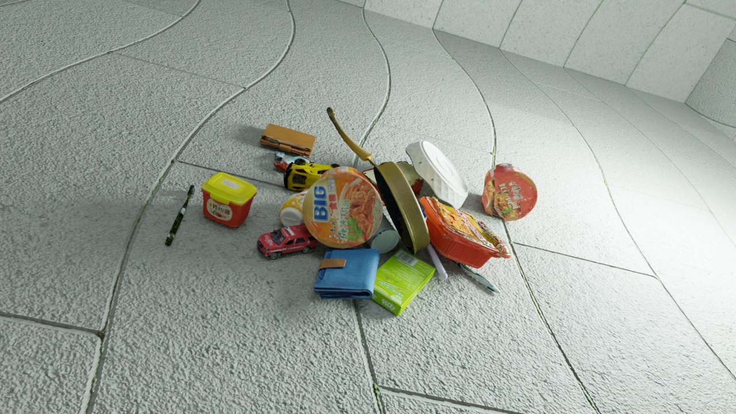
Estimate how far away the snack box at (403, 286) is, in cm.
101.3
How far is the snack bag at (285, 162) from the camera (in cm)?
126.9
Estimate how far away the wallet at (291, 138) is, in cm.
135.6
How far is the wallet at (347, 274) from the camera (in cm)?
96.4
